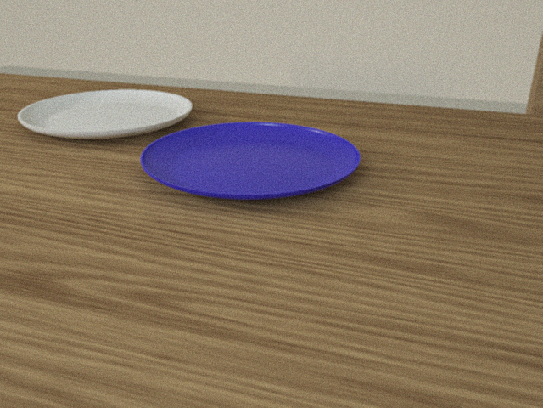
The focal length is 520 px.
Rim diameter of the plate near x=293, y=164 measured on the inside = 166 mm
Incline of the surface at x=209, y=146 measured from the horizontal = 1 degree
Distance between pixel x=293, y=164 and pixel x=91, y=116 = 244 mm
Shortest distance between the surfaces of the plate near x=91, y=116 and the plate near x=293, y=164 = 30 mm
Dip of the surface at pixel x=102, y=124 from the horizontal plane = 0 degrees
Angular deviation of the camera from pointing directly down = 65 degrees
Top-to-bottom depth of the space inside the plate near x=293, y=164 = 10 mm
